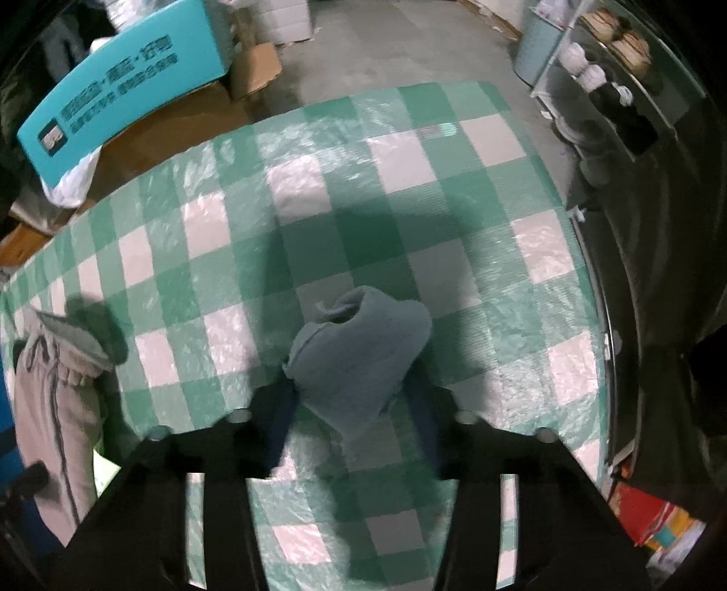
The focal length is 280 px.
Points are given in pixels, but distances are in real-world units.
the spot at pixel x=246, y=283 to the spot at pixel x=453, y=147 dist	14 cm
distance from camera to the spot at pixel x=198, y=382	14 cm
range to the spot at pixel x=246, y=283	14 cm
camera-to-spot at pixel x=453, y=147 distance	14 cm
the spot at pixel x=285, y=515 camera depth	13 cm
